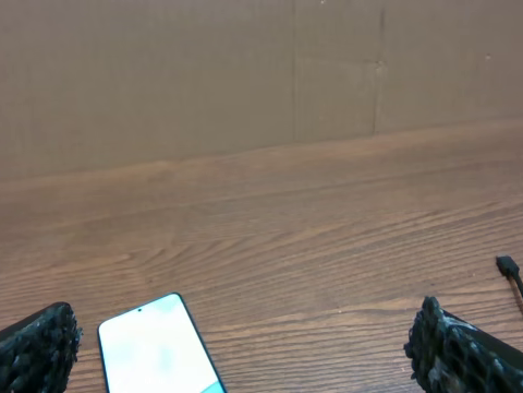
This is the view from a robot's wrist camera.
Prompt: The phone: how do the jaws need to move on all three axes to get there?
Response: 71 mm left, 155 mm down and 115 mm forward from the fingertips.

